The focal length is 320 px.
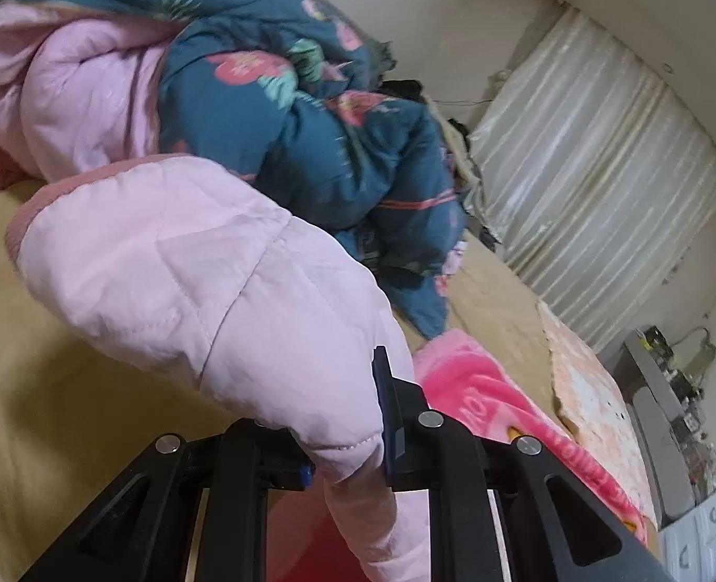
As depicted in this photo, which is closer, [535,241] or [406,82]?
[406,82]

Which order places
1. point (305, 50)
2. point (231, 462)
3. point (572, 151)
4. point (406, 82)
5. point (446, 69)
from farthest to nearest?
point (446, 69) → point (572, 151) → point (406, 82) → point (305, 50) → point (231, 462)

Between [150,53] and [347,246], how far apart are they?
0.473 meters

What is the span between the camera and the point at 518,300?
3.955 ft

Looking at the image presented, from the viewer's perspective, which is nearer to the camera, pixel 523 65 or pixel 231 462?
pixel 231 462

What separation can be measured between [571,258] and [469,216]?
954 millimetres

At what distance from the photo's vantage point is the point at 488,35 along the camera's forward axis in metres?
1.945

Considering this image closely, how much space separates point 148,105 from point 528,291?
1612 millimetres

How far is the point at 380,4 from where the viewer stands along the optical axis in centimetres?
131.9

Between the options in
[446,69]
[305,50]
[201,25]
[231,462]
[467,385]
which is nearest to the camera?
[231,462]

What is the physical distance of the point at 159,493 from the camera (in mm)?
48

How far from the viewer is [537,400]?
0.681 meters

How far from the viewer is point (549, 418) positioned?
618 mm

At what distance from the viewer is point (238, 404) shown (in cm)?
6.6

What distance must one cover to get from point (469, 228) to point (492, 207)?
0.452m

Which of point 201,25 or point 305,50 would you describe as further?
point 305,50

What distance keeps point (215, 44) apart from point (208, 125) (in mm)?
148

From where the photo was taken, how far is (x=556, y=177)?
6.740 ft

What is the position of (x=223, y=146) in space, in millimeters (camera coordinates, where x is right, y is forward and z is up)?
(-154, 321, 166)

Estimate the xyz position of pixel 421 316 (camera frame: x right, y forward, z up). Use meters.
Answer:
(0.125, 0.623, -0.051)

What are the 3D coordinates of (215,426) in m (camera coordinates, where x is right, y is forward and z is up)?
(-0.142, 0.281, -0.137)

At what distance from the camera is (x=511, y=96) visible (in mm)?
1997

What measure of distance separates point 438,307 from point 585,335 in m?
2.523
